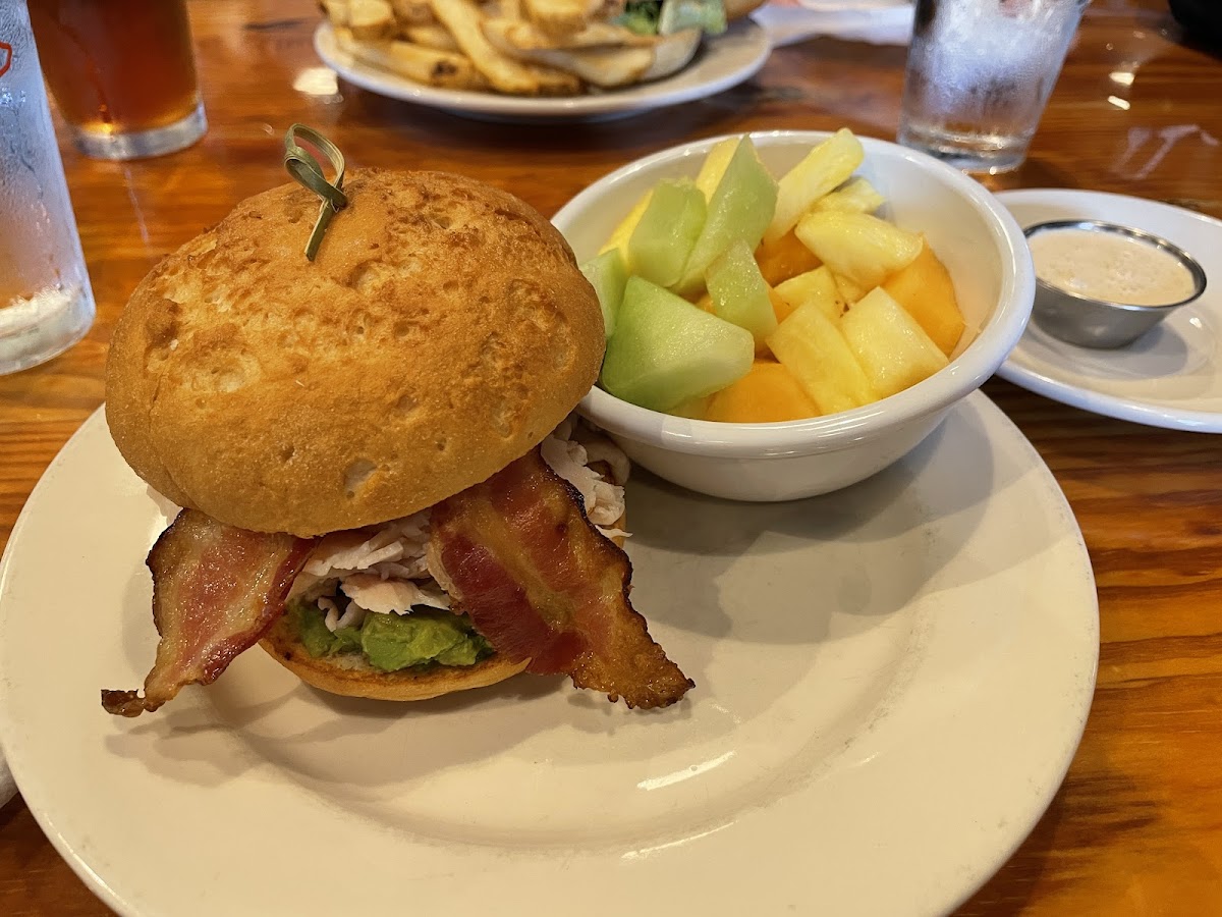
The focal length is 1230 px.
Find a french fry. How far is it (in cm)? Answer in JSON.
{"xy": [606, 56], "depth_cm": 58.9}
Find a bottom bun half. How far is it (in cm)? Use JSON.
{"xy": [377, 679], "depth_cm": 32.4}
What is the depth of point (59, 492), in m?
0.369
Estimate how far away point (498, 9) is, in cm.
60.0
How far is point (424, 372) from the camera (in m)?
0.298
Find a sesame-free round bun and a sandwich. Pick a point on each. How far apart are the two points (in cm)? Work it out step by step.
Sesame-free round bun: pixel (352, 354), depth ≈ 29.6 cm
Sandwich: pixel (380, 448), depth ≈ 29.6 cm
Offset in the image plane ≈ 2.4 cm
Depth offset = 29.6 - 29.6 = 0.0 cm
Total distance = √(offset in the image plane² + depth offset²) = √(2.4² + 0.0²) = 2.4 cm
